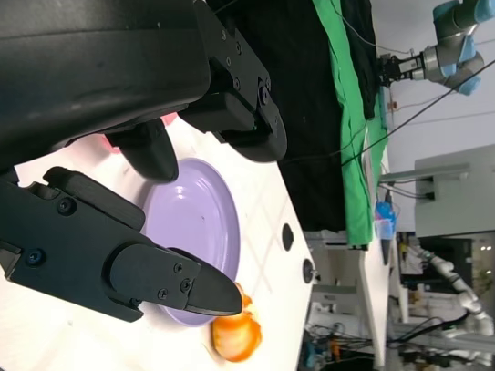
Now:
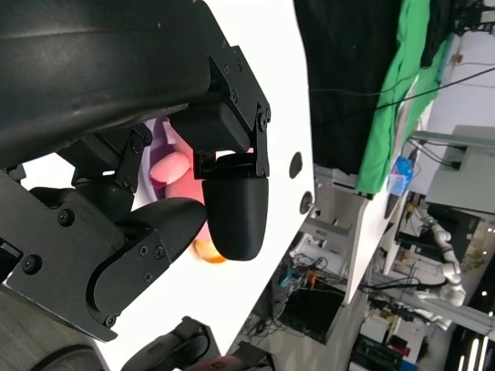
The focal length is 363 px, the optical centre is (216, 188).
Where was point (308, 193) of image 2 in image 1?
[307, 261]
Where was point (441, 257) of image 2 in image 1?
[452, 288]
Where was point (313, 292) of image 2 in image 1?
[340, 363]
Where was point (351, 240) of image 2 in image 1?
[361, 296]
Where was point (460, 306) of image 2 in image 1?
[492, 335]
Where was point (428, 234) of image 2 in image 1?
[431, 269]
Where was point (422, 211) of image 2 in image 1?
[416, 248]
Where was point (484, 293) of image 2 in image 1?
out of view
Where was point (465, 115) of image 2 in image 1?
[418, 150]
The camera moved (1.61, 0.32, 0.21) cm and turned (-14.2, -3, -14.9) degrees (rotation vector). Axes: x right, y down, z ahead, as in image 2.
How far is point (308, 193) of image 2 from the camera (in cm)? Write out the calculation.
In image 1: (307, 261)
Lens distortion: small
With the camera's turn undone = (307, 261) rotated by (14.2, 3, 14.9) degrees = (315, 194)
Disparity in x = 315 - 308 = 7 px, too small to triangulate
Estimated depth ≈ 86.1 cm
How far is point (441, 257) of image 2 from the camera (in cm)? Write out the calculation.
In image 1: (452, 288)
Lens distortion: small
With the camera's turn undone = (452, 288) rotated by (14.2, 3, 14.9) degrees = (444, 256)
Disparity in x = 444 - 441 = 3 px, too small to triangulate
Estimated depth ≈ 231.5 cm
